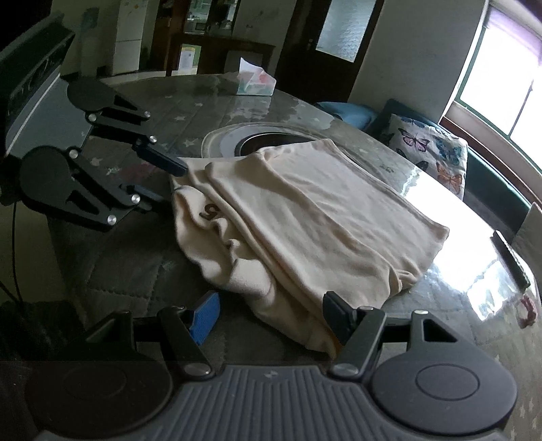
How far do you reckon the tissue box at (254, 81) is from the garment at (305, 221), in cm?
49.6
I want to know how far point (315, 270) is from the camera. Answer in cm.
20.7
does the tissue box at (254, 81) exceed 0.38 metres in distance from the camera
Yes
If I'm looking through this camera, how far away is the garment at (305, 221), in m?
0.253
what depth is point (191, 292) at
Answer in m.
0.181
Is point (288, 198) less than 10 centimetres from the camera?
No
